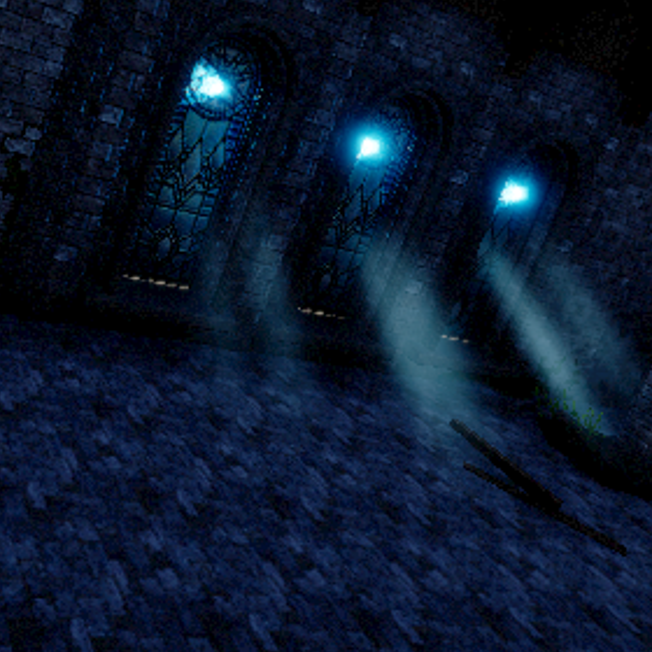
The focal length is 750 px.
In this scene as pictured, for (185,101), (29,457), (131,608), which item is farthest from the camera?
(185,101)

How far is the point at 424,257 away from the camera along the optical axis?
1286 centimetres

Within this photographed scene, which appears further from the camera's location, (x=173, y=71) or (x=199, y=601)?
(x=173, y=71)

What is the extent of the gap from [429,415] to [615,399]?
258 inches

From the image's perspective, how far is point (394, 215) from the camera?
1261cm

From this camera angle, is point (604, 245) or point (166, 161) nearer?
point (166, 161)

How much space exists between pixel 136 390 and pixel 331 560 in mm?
2964

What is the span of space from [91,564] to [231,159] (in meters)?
6.27

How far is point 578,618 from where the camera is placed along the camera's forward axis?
8.78 meters

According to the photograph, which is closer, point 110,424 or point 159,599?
point 159,599

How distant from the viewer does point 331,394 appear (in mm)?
11611

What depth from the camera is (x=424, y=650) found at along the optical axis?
7095mm

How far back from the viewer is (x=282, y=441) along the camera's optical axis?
9496mm

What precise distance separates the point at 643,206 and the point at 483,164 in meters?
4.19

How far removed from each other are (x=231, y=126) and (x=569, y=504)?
6.80 metres

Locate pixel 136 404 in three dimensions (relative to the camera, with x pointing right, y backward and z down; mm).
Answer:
(-2220, -8707, 888)

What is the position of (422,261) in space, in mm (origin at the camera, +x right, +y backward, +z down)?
(1492, -12875, -1132)

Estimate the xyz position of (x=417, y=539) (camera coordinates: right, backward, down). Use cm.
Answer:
(85, -879, 213)

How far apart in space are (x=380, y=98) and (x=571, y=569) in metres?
6.21

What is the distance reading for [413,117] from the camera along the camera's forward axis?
12.1m

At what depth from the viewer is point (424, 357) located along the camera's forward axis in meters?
13.4

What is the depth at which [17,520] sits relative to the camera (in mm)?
6051

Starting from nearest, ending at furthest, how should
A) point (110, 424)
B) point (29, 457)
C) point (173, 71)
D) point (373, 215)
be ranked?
1. point (29, 457)
2. point (110, 424)
3. point (173, 71)
4. point (373, 215)
